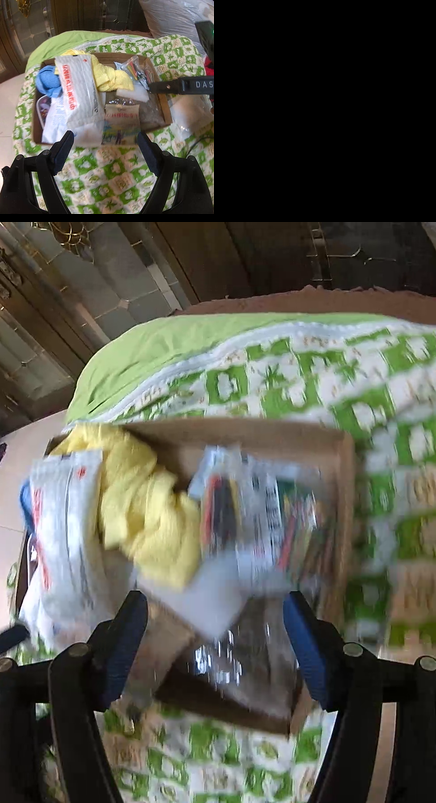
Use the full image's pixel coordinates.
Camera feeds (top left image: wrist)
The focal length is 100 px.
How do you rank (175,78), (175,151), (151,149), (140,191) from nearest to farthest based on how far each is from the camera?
1. (151,149)
2. (140,191)
3. (175,151)
4. (175,78)

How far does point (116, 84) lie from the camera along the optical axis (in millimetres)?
193

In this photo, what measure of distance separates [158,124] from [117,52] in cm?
20.5

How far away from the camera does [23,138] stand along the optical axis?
0.166 meters

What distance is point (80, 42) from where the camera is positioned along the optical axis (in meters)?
0.285

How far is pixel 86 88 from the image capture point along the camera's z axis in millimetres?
165

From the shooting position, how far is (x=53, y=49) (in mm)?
278

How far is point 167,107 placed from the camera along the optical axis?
8.40 inches

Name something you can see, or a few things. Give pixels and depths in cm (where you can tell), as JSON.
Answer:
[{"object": "snack pouch", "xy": [121, 124], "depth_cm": 17.6}, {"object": "green patterned quilt", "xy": [110, 177], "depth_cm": 16.7}, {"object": "cardboard tray", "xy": [165, 108], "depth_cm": 21.7}, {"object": "yellow towel", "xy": [110, 77], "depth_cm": 20.3}, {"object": "small clear bag", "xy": [131, 68]}]

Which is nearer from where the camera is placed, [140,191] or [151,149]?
[151,149]

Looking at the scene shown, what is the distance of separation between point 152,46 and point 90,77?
232 mm

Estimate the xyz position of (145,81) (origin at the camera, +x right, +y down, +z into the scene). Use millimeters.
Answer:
(90, -60, 223)

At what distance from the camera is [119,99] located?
207mm

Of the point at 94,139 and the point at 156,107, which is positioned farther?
the point at 156,107

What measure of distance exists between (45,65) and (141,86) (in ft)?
0.812

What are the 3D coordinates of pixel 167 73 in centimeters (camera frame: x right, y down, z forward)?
(18.7, -10.5, 26.3)

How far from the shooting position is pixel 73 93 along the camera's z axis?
0.157m

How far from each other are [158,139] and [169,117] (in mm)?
58
